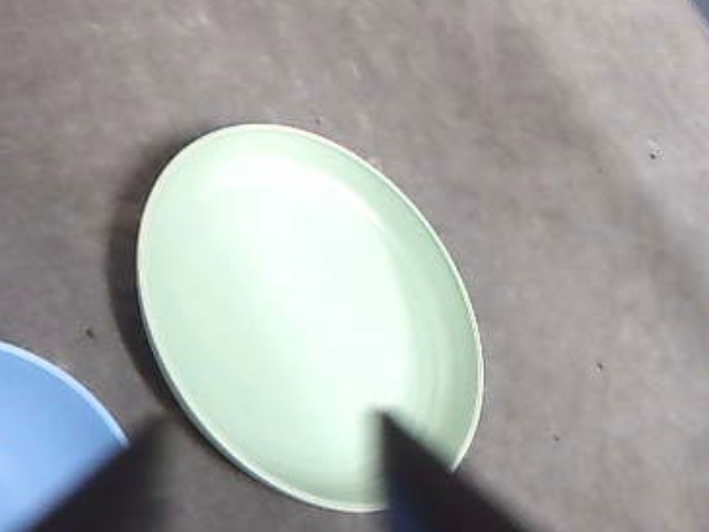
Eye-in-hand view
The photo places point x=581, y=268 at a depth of sixty-three centimetres.
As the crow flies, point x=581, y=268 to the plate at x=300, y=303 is twenty-six centimetres.
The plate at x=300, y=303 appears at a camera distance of forty-four centimetres.
